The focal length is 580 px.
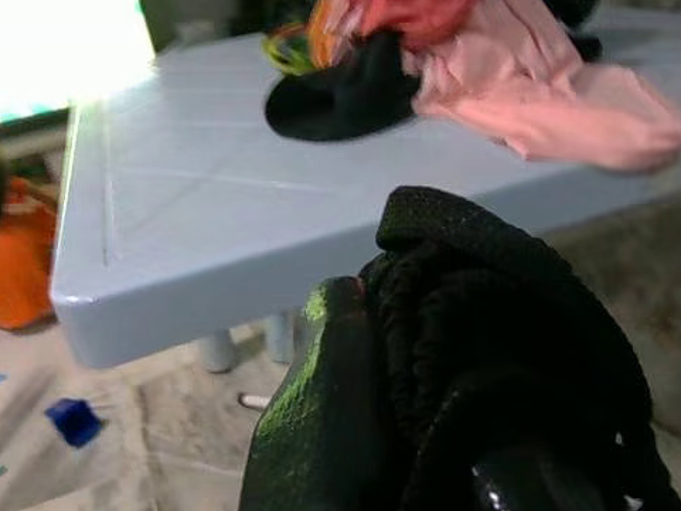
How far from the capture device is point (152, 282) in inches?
11.56

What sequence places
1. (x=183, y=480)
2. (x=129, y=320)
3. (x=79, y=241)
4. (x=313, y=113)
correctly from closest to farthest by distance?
1. (x=129, y=320)
2. (x=79, y=241)
3. (x=313, y=113)
4. (x=183, y=480)

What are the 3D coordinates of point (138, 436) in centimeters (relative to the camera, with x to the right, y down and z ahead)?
(-40.5, 36.6, 114.2)

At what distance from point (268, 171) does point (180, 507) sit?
2.668 ft

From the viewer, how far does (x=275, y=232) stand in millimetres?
322

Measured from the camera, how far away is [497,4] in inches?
18.22

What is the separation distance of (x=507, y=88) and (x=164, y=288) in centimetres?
30.5

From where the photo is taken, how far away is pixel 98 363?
0.964 feet

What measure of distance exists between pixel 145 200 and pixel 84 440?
3.095 ft

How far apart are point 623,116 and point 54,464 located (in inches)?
45.99

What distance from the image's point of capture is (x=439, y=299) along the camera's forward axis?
6.3 centimetres

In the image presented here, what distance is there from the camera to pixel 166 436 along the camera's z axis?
3.713ft

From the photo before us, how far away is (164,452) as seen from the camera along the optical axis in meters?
1.103

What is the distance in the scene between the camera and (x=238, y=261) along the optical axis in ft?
0.987

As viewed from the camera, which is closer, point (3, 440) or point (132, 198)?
point (132, 198)

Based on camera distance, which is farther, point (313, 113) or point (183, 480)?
point (183, 480)

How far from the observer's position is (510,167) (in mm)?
360

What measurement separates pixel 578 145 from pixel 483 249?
0.340 m

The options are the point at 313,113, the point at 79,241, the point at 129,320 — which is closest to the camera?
the point at 129,320

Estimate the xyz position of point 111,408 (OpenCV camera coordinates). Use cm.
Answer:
(-48.9, 32.8, 121.8)

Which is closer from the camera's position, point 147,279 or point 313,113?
point 147,279

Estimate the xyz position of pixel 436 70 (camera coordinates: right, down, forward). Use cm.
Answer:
(7.8, -14.9, 46.2)

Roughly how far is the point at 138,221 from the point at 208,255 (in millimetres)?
86
